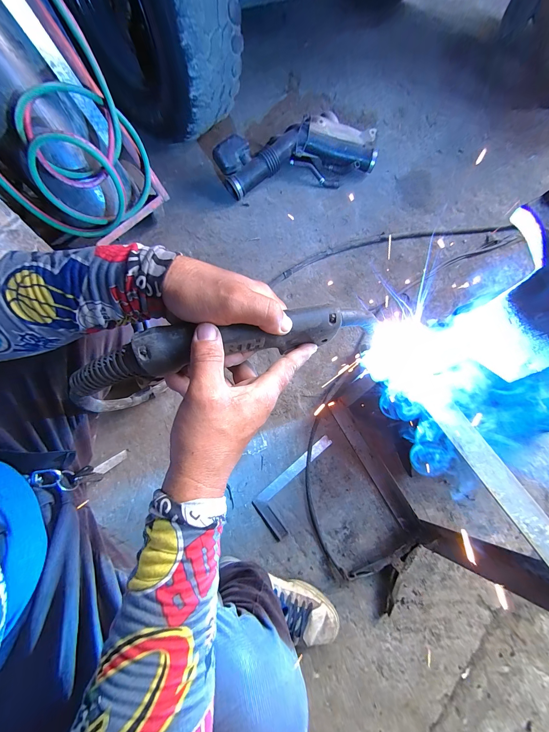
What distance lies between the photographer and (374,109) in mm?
1183

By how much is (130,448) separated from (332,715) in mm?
724

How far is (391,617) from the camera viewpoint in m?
0.58

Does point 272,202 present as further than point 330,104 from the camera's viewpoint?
No

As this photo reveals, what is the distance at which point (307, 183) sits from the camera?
3.337 feet

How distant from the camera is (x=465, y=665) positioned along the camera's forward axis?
22.27 inches

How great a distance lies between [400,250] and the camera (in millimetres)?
905

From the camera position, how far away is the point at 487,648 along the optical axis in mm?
579

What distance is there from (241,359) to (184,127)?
1.15 meters

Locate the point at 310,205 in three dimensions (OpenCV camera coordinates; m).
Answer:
(0.130, -0.587, 0.975)

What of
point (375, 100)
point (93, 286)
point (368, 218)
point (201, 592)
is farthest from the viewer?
point (375, 100)

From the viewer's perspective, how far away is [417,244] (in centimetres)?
91.9

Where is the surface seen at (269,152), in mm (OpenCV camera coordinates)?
(-19, -768, 960)

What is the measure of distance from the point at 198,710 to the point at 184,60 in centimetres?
126.1

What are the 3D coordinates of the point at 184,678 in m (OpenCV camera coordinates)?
(-0.052, 0.179, 0.153)

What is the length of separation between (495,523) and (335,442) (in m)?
0.42

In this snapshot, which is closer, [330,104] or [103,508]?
[103,508]

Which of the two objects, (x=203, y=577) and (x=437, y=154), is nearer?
(x=203, y=577)

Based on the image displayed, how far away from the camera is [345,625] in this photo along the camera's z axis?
583mm

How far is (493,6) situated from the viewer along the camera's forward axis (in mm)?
1499

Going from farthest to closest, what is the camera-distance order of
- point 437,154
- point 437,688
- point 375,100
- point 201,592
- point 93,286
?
1. point 375,100
2. point 437,154
3. point 437,688
4. point 93,286
5. point 201,592

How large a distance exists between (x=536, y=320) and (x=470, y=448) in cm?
15.8

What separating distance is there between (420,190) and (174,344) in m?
1.22
